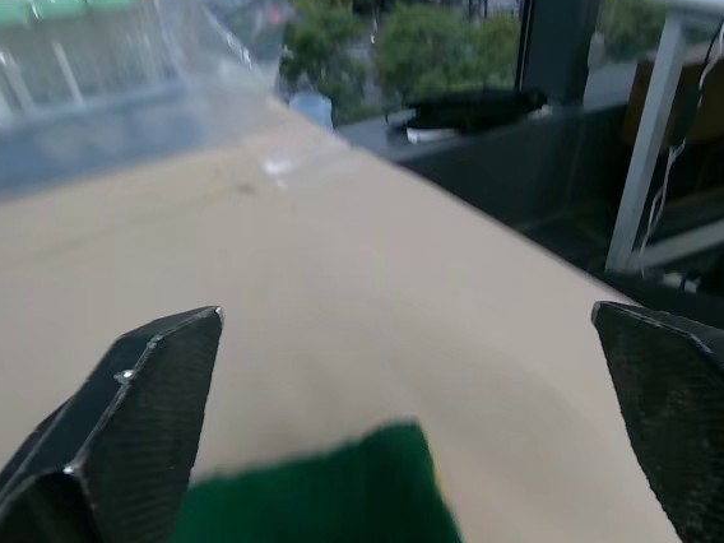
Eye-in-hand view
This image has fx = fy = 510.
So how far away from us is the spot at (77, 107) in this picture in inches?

13.6 in

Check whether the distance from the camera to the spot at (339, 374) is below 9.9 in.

yes

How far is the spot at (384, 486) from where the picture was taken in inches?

5.9 in

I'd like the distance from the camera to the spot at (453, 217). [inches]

11.4 in

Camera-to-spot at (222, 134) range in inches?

15.5 in

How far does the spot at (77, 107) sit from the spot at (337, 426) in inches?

12.2 in

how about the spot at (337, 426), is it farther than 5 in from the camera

yes

